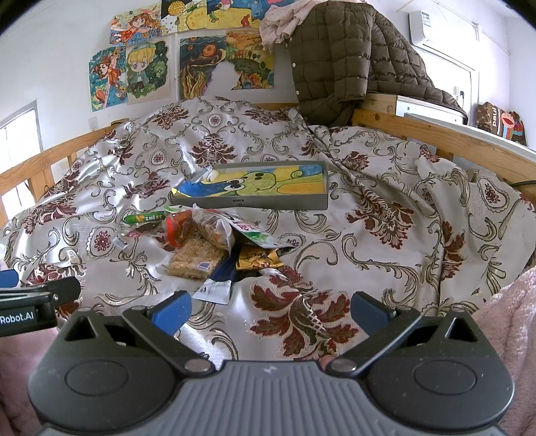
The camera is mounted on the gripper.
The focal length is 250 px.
- nearer of the wooden bed rail @ <445, 133> and the white-green pouch @ <258, 234>: The white-green pouch
- nearer of the rice crisp bar @ <196, 258> and the green stick pack @ <144, 218>: The rice crisp bar
- nearer of the gold packet @ <256, 260> and the shallow grey box @ <254, 202>: The gold packet
- nearer of the brown quilted jacket @ <345, 56> and the small white sachet @ <214, 291>: The small white sachet
- gripper opening for the gold packet @ <256, 260>: 5.9 centimetres
